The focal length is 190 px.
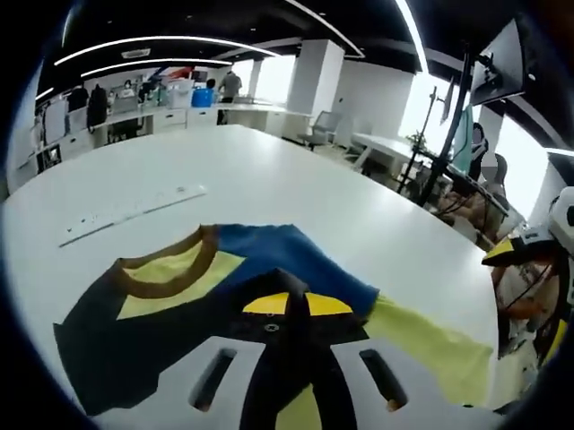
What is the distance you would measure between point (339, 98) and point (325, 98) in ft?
2.30

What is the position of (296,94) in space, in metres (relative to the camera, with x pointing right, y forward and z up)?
(0.024, 3.605, 2.631)

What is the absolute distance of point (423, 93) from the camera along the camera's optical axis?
9.283 ft

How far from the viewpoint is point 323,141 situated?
2842 mm

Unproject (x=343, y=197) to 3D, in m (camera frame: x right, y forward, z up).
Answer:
(0.101, 0.393, 0.034)

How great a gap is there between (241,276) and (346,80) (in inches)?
199.59

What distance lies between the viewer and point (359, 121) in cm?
228.0

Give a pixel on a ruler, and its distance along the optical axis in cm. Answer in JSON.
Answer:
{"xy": [134, 213], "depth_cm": 21.7}

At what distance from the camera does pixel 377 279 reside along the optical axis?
0.709 ft

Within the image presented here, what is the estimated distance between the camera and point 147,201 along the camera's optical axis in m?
0.25

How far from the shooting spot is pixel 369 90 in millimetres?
3535

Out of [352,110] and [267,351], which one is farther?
[352,110]

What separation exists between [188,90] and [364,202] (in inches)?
90.77

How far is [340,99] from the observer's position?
4024 millimetres

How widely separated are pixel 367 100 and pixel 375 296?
4.72 metres

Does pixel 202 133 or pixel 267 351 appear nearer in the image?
pixel 267 351

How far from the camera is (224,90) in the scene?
10.823 feet

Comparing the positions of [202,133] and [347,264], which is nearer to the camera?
[347,264]
